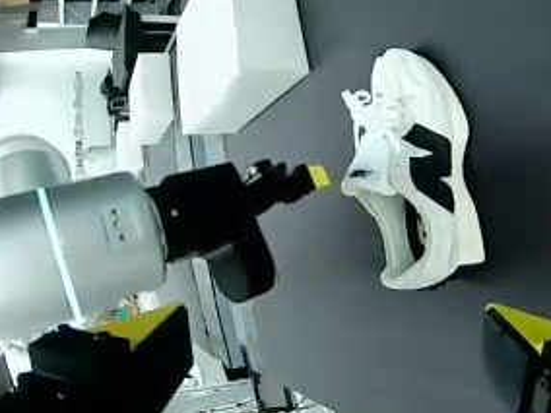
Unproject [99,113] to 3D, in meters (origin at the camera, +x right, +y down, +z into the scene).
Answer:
(-2.091, -1.026, 4.389)

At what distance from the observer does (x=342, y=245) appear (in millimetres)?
689

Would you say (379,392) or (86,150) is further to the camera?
(86,150)

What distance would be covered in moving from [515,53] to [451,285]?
29.8 cm

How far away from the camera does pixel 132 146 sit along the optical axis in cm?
255.2

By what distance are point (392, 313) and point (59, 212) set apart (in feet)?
1.638

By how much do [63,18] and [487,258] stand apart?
5.170m

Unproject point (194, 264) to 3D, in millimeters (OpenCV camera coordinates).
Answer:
(-323, 233, 1595)

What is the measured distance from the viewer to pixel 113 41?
4.176 meters

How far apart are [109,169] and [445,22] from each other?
13.335 feet

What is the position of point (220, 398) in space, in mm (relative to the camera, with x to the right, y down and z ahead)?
(-356, 1133, 2211)

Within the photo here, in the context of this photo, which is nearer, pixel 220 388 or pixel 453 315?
pixel 453 315

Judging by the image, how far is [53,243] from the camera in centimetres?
23.4

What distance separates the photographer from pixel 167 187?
31.1 centimetres

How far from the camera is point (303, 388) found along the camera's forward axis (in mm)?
911

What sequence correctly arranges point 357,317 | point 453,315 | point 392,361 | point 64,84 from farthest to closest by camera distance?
point 64,84 → point 357,317 → point 392,361 → point 453,315

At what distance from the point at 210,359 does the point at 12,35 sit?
449.5 cm

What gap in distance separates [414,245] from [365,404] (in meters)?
0.390

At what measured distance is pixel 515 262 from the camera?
0.394 m

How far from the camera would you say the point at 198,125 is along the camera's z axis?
89.3 cm

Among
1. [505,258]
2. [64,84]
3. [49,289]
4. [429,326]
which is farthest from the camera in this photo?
[64,84]

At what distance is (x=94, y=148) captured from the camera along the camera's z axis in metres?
3.925
